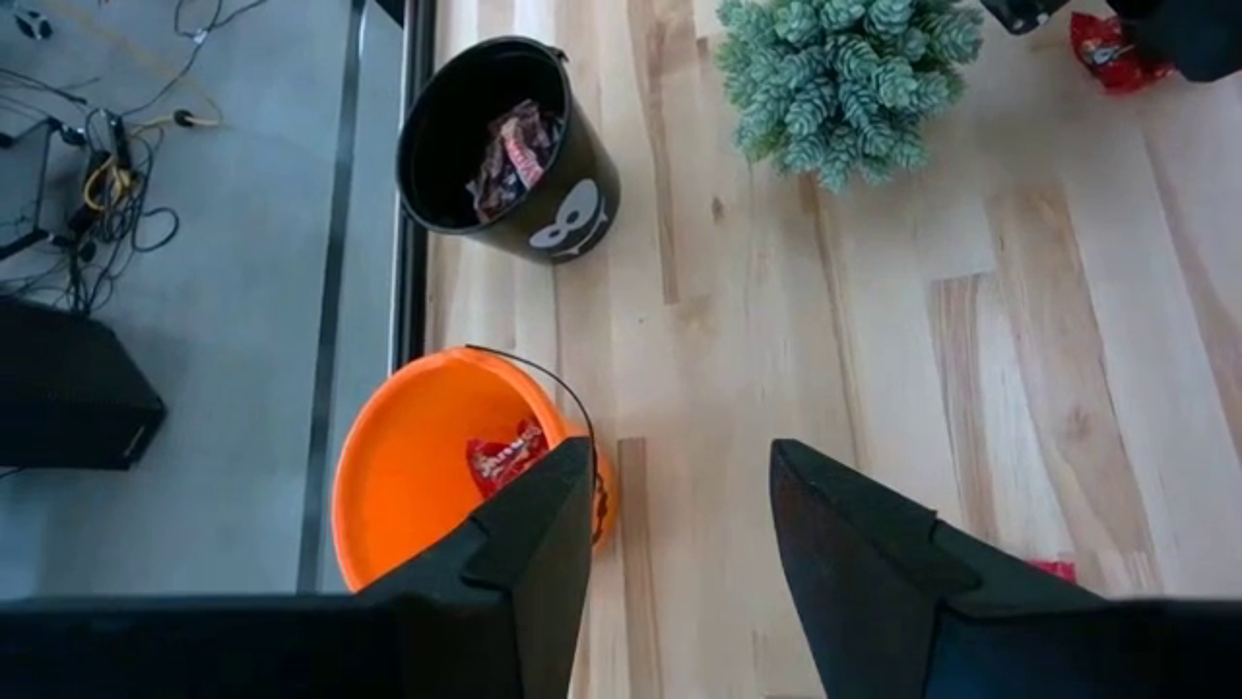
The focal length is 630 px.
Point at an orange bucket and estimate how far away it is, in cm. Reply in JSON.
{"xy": [458, 397], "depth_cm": 40.9}
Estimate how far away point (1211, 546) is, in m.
0.317
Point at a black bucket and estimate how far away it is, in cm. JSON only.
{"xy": [507, 70], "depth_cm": 46.0}
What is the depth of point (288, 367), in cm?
188.1
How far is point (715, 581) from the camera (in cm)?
41.5
